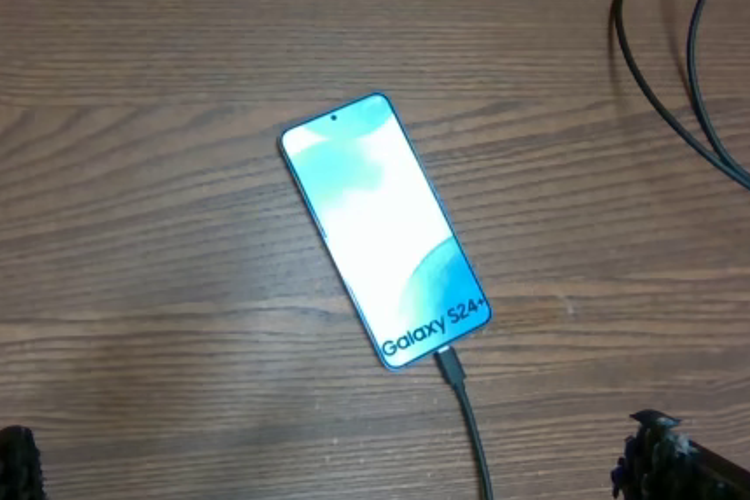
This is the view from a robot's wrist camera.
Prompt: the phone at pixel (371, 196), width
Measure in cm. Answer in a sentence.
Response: The true width of the phone at pixel (371, 196) is 7.5cm.

